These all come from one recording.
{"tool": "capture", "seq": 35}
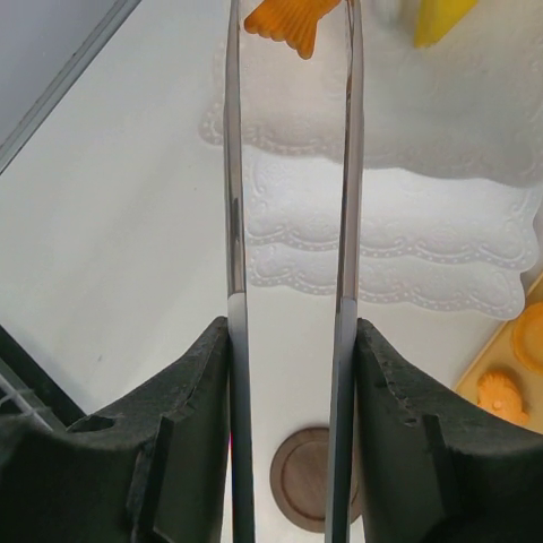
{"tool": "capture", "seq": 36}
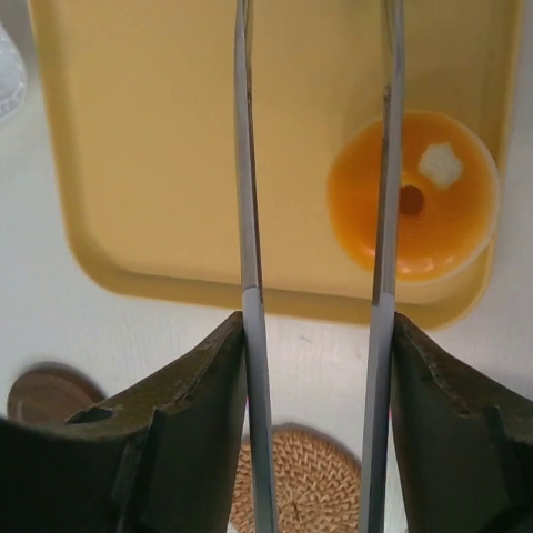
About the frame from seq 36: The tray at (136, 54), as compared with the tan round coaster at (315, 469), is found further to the left in the image.
